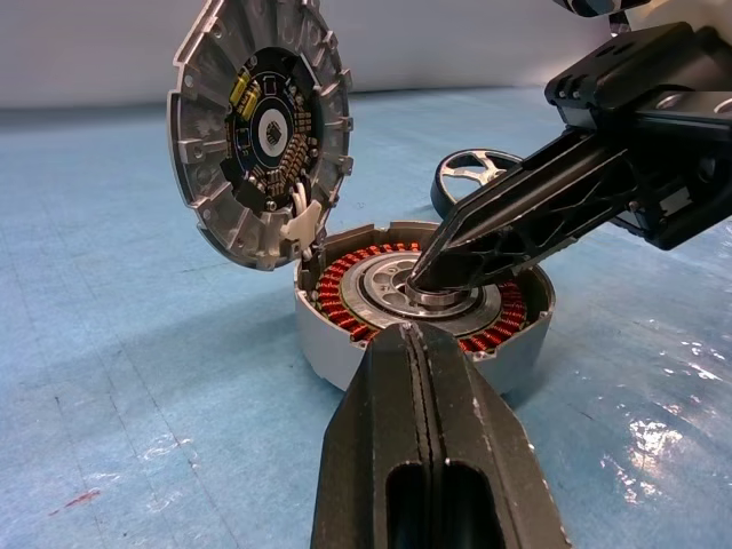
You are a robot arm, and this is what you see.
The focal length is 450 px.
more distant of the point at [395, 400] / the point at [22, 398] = the point at [22, 398]
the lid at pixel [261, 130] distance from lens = 14.5 cm
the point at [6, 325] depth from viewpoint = 17.1 cm
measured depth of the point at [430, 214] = 29.5 cm
